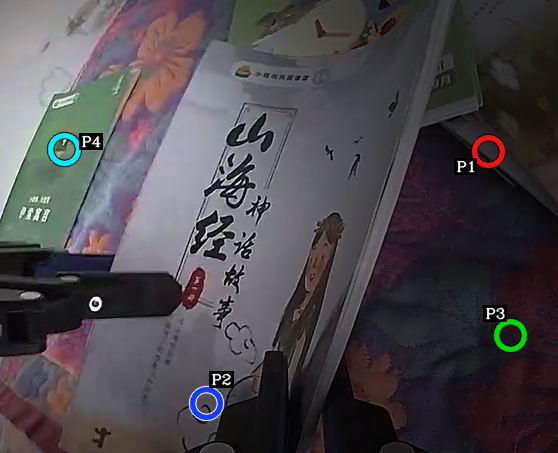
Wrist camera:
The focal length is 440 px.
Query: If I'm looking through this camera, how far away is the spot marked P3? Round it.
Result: Roughly 15 centimeters.
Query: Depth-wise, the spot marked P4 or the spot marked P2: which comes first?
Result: The spot marked P2 is closest.
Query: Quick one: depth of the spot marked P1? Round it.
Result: Estimated at 17 centimeters.
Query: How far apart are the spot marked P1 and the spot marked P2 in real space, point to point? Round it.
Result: ~15 centimeters
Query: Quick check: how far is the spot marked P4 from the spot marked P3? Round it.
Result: It's about 40 centimeters.
